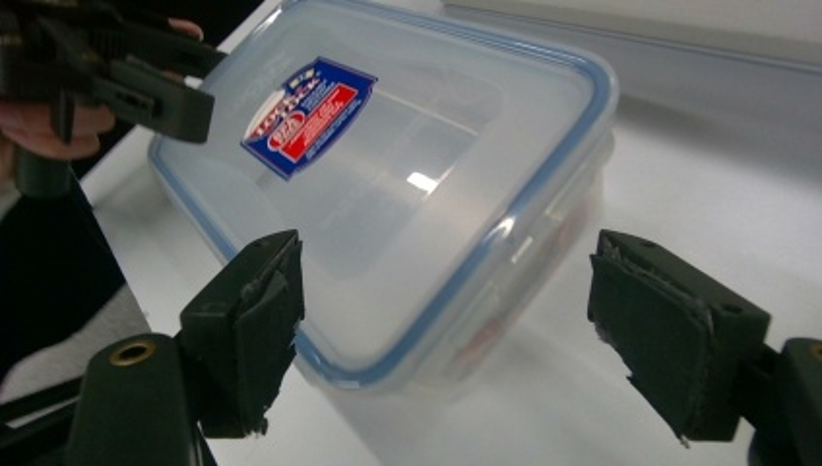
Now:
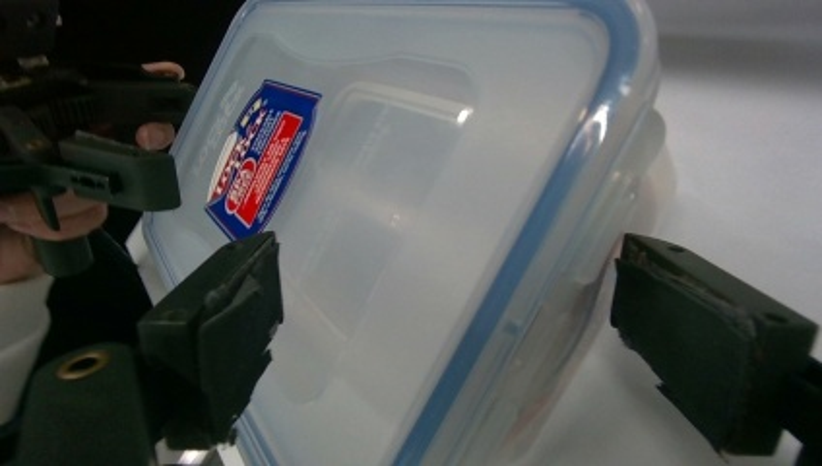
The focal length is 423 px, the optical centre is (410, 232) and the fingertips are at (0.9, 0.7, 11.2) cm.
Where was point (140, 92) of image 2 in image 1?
[166, 41]
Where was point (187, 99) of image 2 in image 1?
[211, 58]
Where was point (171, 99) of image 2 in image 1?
[191, 55]
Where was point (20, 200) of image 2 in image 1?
[31, 109]
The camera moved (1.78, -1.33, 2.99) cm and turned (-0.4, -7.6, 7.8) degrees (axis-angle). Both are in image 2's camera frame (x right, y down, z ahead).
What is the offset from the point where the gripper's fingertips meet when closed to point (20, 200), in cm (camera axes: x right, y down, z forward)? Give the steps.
In image 1: (31, 109)
Lens distortion: small
Without the rotation = (31, 109) rotated by (0.4, 7.6, -7.8) degrees = (110, 162)
Parallax in x = 110 - 20 = 90 px
Pixels from centre = 110 - 410 = -300 px
Depth = (focal length * move right - pixels from centre * move ahead) / parallax = (423 * 1.78 - (-300) * 2.99) / 90 = (752.94 - (-897)) / 90 = 1649.94 / 90 = 18.3 cm
Right of the camera = (x - centre x) * depth / focal length = (20 - 410) * 18.3 / 423 = -16.9 cm
Down from the camera = (y - centre y) * depth / focal length = (200 - 232) * 18.3 / 423 = -1.4 cm
From the fingertips = (right, down, depth) - fingertips = (-16.9, -1.4, 18.3) - (0.9, 0.7, 11.2) = (-17.8, -2.1, 7.1) cm
If I closed now, would that point be between the fingertips? no
